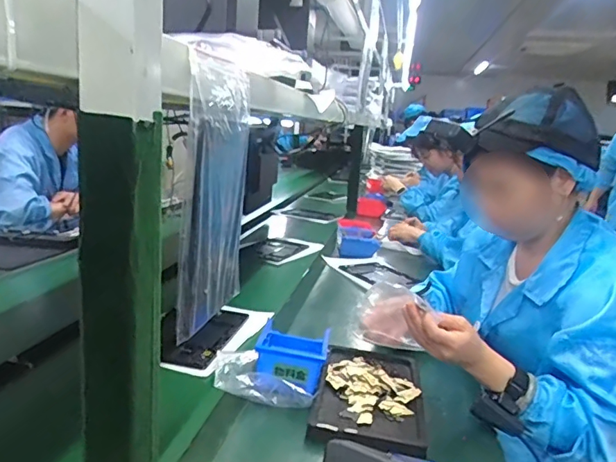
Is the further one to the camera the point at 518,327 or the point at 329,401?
the point at 518,327

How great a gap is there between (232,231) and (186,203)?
131 millimetres

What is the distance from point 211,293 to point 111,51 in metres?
0.32

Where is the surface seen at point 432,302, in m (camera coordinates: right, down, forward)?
(0.241, 0.138, 0.963)

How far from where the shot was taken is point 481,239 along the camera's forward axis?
970mm

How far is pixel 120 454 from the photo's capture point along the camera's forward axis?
0.38 m

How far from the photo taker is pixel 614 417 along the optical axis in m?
0.65

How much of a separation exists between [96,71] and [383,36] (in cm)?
264.2

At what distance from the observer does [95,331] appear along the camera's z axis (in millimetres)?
356

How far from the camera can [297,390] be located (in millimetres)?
687

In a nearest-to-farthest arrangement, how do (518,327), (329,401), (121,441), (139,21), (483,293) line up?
1. (139,21)
2. (121,441)
3. (329,401)
4. (518,327)
5. (483,293)

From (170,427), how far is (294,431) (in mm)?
159

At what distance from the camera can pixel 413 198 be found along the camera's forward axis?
1.96 metres

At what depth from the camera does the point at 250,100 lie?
65.5 cm

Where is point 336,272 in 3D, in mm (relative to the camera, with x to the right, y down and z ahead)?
(78, 112, 1356)

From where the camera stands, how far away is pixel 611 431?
65.3 centimetres

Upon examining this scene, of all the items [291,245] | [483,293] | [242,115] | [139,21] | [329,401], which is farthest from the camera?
[291,245]

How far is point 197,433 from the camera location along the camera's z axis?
0.62 m

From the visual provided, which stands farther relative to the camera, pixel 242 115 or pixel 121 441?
pixel 242 115

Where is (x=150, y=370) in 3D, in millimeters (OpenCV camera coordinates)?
(-120, 107, 380)

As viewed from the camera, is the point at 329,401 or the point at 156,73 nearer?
the point at 156,73

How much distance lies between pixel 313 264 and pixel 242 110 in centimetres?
78.1

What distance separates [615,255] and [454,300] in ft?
1.13
